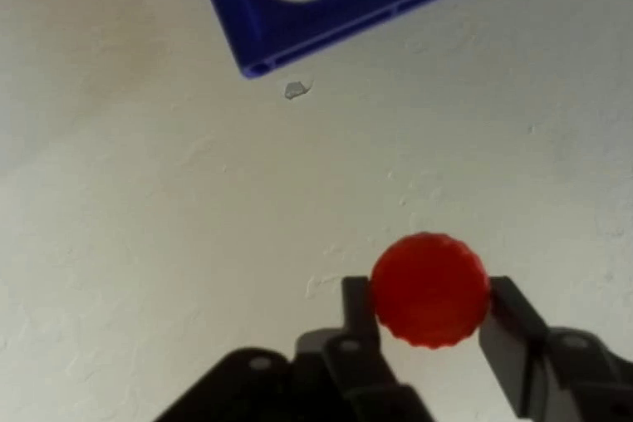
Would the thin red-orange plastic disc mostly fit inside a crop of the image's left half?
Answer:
no
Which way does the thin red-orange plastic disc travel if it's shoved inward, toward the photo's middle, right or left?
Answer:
left
